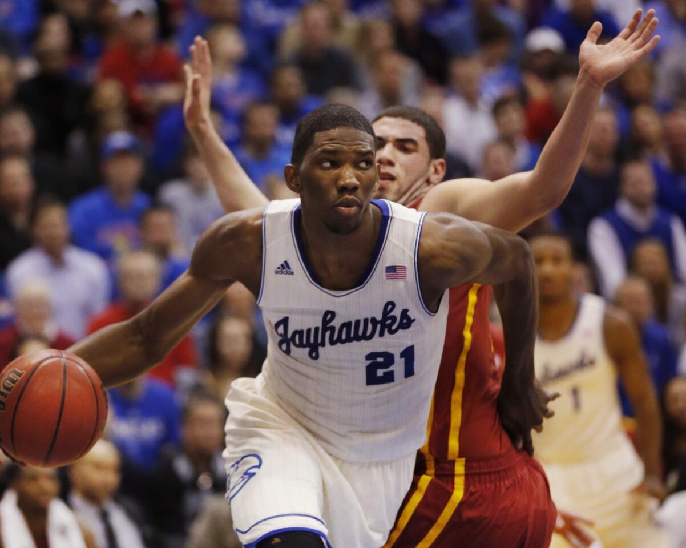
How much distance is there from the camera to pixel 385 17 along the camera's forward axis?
971 inches

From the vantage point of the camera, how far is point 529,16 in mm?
27187

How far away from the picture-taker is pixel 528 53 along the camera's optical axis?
24437 mm

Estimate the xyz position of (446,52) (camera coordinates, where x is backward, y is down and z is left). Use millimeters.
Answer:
(-24109, -2170, -1011)

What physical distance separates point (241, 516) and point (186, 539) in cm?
672

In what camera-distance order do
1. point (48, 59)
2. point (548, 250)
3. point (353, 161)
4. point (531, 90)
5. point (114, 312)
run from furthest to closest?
point (531, 90) > point (48, 59) > point (114, 312) > point (548, 250) > point (353, 161)

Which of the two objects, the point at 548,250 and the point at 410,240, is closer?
the point at 410,240

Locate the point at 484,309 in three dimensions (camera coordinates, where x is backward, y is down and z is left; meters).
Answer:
(-9.30, 0.13, -0.53)

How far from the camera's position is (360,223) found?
8156mm

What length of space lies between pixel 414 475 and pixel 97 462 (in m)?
4.93

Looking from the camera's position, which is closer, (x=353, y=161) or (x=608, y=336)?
(x=353, y=161)

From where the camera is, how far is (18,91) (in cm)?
1941

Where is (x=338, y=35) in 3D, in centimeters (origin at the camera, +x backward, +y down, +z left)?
(-2311, -225, 4)

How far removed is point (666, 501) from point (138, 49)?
8.53m

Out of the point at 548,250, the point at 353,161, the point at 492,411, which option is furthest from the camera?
the point at 548,250

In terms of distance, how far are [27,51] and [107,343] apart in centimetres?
1293

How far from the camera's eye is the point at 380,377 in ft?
27.7

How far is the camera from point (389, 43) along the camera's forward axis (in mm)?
22797

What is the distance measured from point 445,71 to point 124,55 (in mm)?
4492

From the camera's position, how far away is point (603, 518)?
13234 mm

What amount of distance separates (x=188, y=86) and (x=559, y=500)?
3.50 meters

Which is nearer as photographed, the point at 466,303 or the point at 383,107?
the point at 466,303

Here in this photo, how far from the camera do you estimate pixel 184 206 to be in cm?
1866
